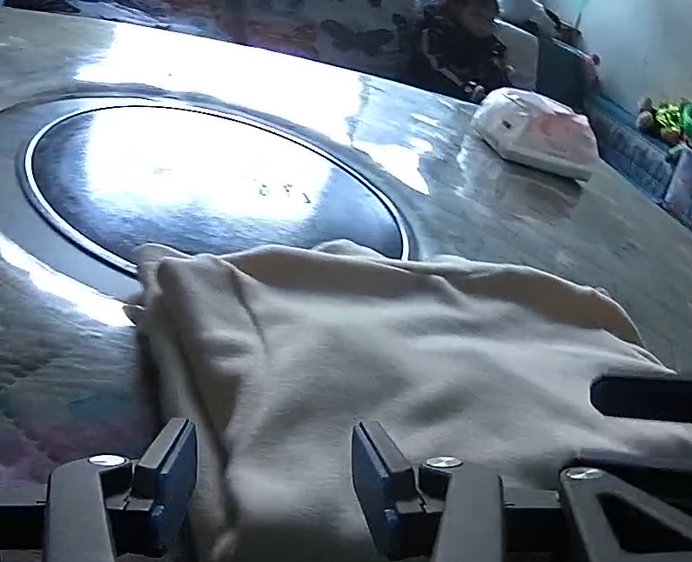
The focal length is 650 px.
### Please compute the straight-line distance between point <106, 111> and point <525, 321>. Use mm.
301 millimetres

### Not the pixel distance, the real one: how far is point <575, 318> from point <492, 56> (mm)?
1976 millimetres

### What's the distance from my viewpoint to point <492, 56> (mm)?
2112 millimetres

### Which is closer to where the photo was taken from, point <575, 318> or point <106, 111>?
point <575, 318>

### What's the range from the camera to point <312, 297> (mm)?
272 millimetres

